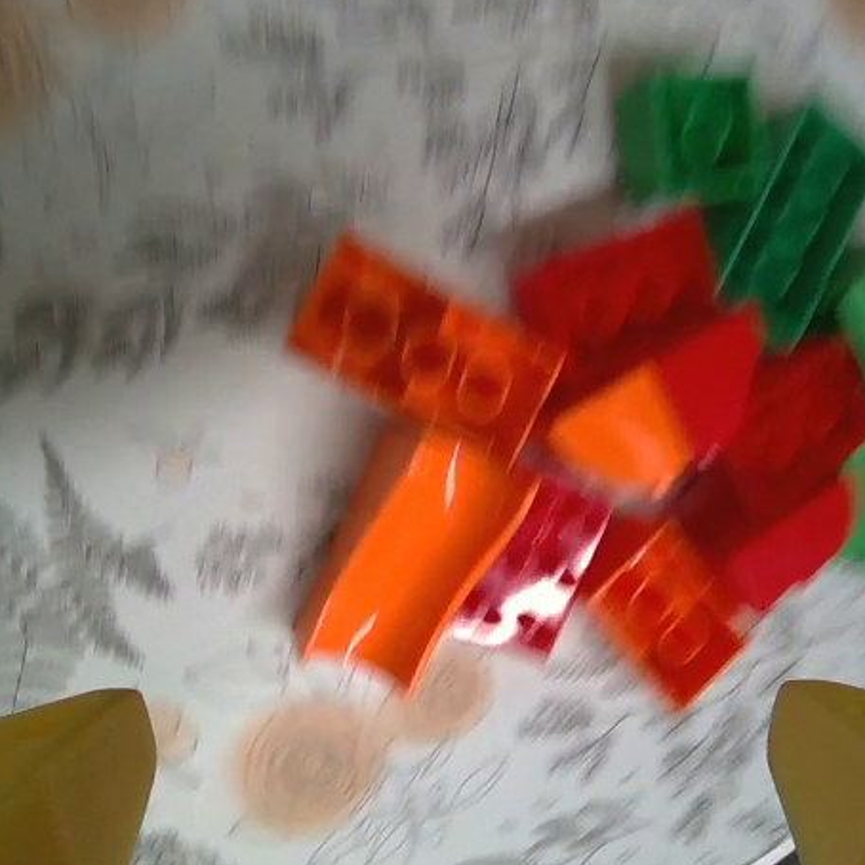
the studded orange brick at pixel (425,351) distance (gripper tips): 10.4 centimetres
